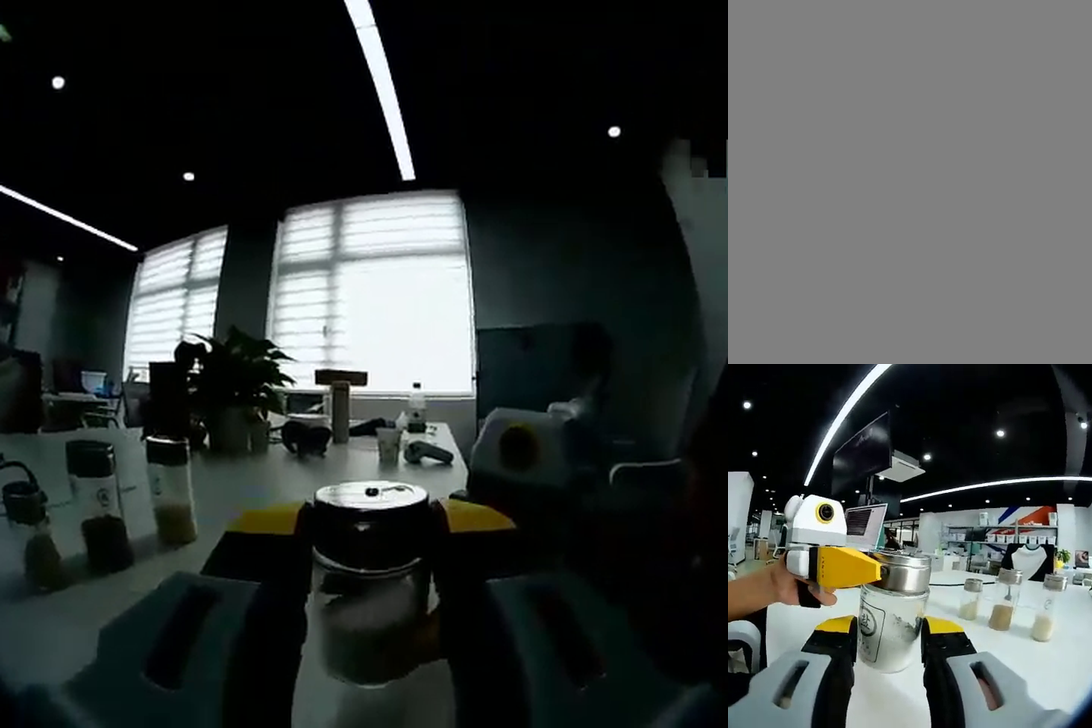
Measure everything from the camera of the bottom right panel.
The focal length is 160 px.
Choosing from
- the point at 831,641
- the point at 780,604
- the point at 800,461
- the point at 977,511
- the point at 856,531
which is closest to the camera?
the point at 831,641

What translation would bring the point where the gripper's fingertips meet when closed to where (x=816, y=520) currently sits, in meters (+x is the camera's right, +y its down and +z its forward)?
(-0.104, -0.086, 0.035)

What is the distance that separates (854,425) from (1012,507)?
503.1 cm

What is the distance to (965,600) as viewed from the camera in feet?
1.07

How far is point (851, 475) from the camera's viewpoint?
2.661 feet

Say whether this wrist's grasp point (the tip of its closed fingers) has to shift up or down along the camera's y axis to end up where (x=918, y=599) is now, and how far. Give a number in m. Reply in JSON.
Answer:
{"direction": "up", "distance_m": 0.025}

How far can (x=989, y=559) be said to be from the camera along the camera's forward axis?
4.64 metres

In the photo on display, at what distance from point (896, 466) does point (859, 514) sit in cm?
255.8

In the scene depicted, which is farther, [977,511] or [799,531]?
[977,511]

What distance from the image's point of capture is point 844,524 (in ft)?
0.65

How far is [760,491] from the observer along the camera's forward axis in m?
3.87

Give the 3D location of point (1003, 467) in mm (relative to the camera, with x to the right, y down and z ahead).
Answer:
(2303, -1837, 3023)

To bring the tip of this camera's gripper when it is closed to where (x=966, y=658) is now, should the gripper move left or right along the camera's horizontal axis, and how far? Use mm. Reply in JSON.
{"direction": "right", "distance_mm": 32}

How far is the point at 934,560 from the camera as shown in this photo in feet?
11.90

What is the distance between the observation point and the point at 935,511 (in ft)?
20.38

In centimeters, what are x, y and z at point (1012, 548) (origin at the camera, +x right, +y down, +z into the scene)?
(82.5, 2.1, 110.2)

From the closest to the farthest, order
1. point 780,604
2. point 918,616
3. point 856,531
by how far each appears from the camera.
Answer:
point 918,616 → point 780,604 → point 856,531

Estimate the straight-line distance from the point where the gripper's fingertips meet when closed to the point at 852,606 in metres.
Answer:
0.26

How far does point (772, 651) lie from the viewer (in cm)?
11.0

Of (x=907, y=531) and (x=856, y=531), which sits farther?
(x=907, y=531)

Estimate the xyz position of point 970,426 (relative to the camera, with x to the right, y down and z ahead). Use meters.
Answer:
(1.106, -2.007, 2.030)

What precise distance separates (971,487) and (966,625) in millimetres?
4110

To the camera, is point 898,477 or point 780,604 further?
point 898,477

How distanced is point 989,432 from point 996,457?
0.83 m

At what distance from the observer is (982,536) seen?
359.4cm

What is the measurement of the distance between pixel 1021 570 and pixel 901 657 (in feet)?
3.93

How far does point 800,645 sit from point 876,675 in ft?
0.37
